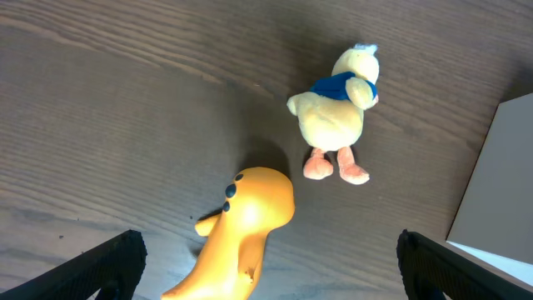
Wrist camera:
How far in the gripper's pointing direction does the fuzzy cloth duck at (328, 107) lie beyond the fingertips, in centimeters?
around 17.6 cm
Project the fingertip-to-orange toy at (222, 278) vector onto the approach axis: how long is it, in centimeters?
around 8.1 cm
how much to nudge the hand left or right for the orange toy
(in centimeters)
left: 3.7 cm
Could you work out how far sideways the hand must move to line up with the fuzzy cloth duck at (328, 107), in centimeters?
right: 5.7 cm
